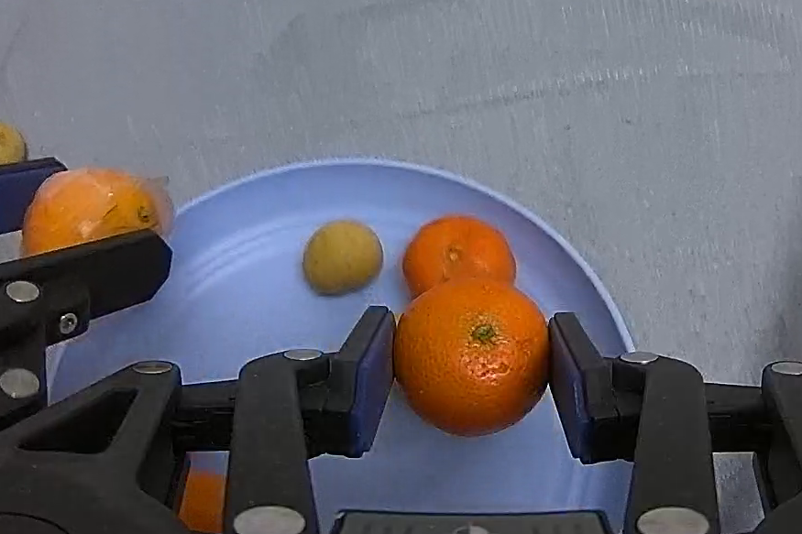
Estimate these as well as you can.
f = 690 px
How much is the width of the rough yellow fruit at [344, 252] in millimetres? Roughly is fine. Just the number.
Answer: 29
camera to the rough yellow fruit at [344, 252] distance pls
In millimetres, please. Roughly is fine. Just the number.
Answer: 241
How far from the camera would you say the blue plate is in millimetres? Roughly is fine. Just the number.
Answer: 248
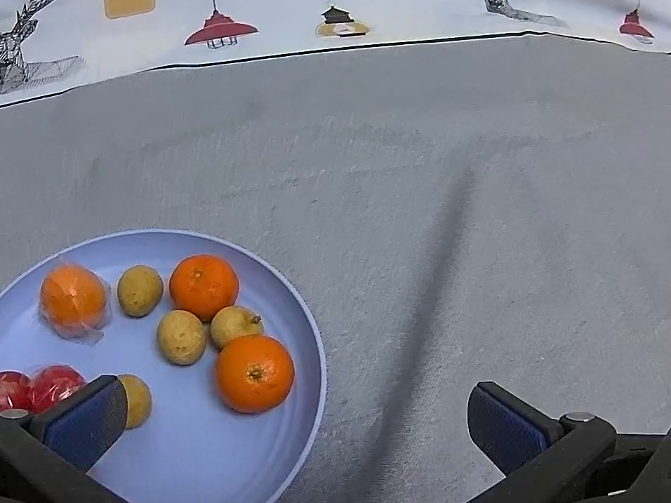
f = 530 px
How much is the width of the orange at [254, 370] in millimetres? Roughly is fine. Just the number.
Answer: 37
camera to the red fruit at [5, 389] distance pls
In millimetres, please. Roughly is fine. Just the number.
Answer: 233
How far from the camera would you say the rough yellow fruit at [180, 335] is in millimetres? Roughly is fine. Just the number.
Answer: 267
